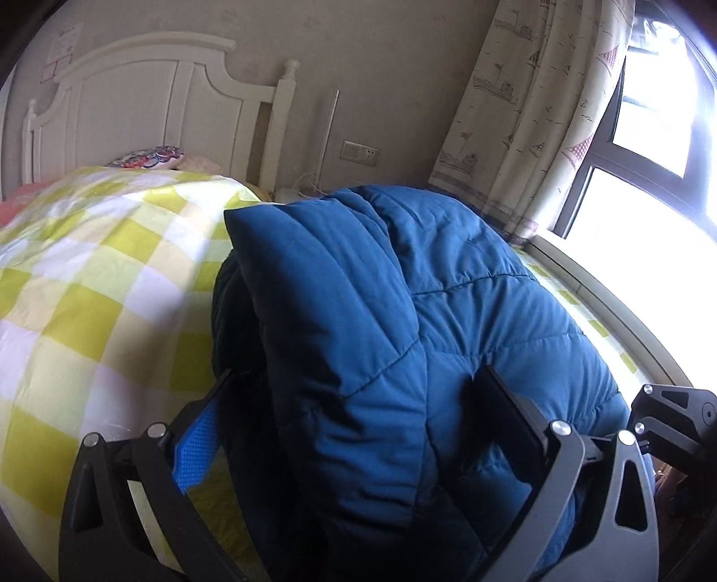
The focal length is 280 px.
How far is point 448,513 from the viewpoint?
0.071 meters

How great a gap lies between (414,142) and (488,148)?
1.278ft

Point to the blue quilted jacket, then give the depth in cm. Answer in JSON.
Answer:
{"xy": [448, 314], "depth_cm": 11.3}

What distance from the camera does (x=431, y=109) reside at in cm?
103.2

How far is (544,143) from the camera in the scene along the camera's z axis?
56.3 cm

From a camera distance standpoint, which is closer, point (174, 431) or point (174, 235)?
point (174, 431)

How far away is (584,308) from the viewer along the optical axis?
1.579ft

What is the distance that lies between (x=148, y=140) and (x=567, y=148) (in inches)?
56.88

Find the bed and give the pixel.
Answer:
(89, 292)

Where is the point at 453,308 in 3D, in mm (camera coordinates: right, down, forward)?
(42, 5, 116)

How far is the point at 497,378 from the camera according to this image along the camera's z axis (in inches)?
3.65

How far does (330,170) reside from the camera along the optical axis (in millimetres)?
1103

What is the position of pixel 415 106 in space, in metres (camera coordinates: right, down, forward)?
(0.257, -0.853, 1.011)

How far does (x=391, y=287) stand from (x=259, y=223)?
0.172 ft

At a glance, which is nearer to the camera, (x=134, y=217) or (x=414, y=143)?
(x=134, y=217)

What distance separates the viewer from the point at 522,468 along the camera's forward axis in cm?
6.3

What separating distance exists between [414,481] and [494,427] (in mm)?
36

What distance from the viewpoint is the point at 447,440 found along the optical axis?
0.087 metres

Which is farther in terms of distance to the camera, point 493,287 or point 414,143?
point 414,143
